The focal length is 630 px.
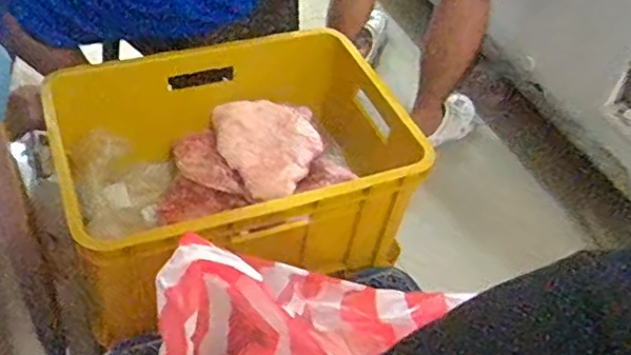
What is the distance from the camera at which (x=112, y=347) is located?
889 mm

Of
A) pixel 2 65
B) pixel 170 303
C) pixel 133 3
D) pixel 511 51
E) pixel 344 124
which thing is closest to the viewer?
pixel 2 65

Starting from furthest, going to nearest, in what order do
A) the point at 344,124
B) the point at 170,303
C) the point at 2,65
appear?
the point at 344,124 > the point at 170,303 > the point at 2,65

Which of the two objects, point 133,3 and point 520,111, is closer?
point 133,3

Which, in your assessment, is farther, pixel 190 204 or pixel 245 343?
pixel 190 204

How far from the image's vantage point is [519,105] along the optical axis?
5.228ft

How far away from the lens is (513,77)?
1.58 meters

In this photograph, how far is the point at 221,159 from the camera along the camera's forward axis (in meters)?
1.07

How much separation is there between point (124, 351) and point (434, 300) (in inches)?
17.50

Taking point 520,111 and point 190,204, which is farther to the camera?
point 520,111

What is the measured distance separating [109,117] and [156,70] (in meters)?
0.12

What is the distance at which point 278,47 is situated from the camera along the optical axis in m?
1.11

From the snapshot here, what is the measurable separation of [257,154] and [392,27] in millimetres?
1024

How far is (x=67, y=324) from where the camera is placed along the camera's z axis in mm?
921

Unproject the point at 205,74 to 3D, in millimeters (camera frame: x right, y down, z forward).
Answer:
(-201, -189, 1129)

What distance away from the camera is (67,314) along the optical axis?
0.90 meters

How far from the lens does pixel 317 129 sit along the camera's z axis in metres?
1.07

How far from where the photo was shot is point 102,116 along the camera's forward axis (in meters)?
1.08

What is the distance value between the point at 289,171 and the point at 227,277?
517 mm

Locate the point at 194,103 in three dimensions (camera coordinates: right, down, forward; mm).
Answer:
(-223, -135, 1133)

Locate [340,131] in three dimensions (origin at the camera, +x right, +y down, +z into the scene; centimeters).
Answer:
(4.6, -8.7, 117.5)

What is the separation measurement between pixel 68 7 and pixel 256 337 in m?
0.77

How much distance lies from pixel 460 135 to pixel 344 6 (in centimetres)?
57.6
